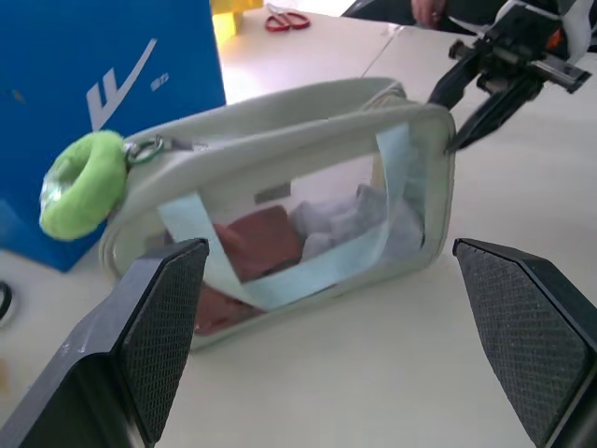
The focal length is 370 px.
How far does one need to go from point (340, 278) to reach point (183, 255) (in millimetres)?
200

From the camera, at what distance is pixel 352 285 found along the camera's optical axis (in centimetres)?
31.2

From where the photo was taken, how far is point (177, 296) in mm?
79

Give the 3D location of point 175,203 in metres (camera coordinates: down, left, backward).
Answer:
(-0.011, 0.067, -0.202)

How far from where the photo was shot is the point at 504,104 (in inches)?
9.96

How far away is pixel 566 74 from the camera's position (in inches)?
9.44

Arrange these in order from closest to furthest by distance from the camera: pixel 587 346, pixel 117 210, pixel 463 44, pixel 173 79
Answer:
pixel 587 346, pixel 117 210, pixel 463 44, pixel 173 79

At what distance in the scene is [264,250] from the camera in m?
0.276

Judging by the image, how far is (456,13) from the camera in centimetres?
71.3

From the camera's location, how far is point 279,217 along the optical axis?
29.0 centimetres

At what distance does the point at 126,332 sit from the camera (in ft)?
0.199

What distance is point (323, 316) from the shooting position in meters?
0.302

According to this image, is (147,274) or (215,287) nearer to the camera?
(147,274)

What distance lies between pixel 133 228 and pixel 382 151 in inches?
6.05

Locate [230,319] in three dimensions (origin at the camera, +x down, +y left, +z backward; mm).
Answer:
(72, 52, -280)

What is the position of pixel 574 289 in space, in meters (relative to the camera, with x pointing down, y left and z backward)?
(0.012, -0.052, -0.069)

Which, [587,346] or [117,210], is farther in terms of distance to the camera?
[117,210]

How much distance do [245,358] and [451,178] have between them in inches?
8.16

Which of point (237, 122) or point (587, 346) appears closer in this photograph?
point (587, 346)

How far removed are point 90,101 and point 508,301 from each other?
35.3cm

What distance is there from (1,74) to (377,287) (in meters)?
0.323

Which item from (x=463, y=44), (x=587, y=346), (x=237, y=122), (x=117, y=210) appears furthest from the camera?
(x=463, y=44)

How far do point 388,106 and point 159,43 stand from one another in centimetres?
27.0
